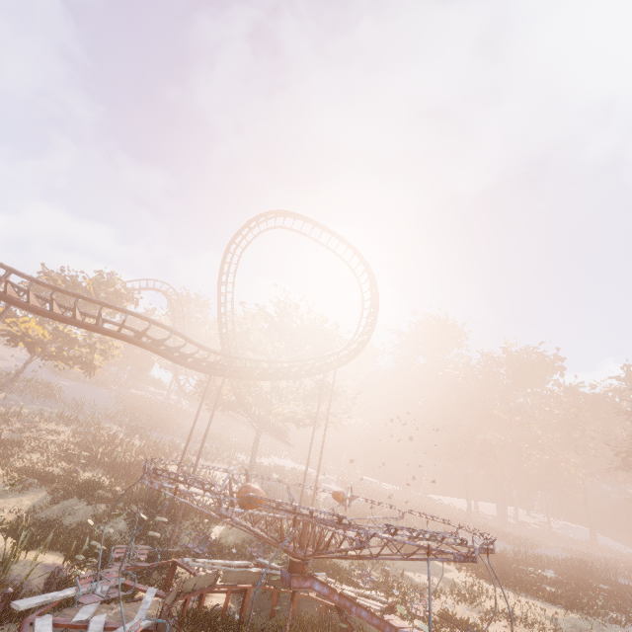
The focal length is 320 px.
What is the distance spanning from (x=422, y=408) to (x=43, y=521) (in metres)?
60.7

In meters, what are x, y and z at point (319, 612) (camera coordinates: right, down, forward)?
(0.12, 10.14, 10.80)

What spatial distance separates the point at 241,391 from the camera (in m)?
29.6

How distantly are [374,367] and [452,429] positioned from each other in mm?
19122

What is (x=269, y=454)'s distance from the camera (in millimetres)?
52938

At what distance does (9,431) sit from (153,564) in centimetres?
2434

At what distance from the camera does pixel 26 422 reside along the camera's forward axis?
29.5 metres

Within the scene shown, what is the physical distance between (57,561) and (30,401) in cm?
3203

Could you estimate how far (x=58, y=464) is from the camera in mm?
23359

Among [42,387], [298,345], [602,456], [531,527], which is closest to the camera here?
[298,345]

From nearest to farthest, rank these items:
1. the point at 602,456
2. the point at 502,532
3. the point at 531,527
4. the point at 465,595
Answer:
the point at 465,595, the point at 502,532, the point at 602,456, the point at 531,527

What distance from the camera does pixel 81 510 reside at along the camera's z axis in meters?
16.8

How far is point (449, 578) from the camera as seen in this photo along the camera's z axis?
63.8 feet

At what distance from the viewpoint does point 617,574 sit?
116 ft

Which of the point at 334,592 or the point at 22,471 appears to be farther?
the point at 22,471

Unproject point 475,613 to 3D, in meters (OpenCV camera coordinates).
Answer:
(7.38, 13.79, 14.63)

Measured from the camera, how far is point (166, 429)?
4556 cm

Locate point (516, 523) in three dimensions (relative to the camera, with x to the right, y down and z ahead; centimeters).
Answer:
(4682, 4843, 7362)

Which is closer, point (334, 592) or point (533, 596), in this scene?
point (334, 592)

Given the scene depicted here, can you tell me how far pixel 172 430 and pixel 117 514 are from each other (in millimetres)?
37712

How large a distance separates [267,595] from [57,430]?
1124 inches

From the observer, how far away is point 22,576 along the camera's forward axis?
1030 centimetres

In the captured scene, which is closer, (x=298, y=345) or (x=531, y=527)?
(x=298, y=345)
